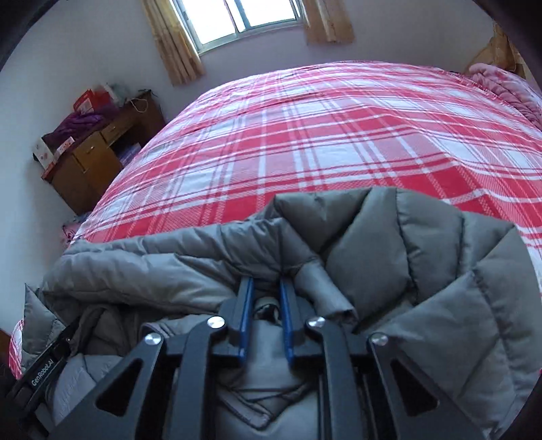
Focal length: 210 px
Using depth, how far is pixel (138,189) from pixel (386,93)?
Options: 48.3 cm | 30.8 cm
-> 48.3 cm
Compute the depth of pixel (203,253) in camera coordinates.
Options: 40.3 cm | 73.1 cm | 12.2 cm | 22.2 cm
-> 12.2 cm
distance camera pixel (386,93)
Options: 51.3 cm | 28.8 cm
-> 28.8 cm
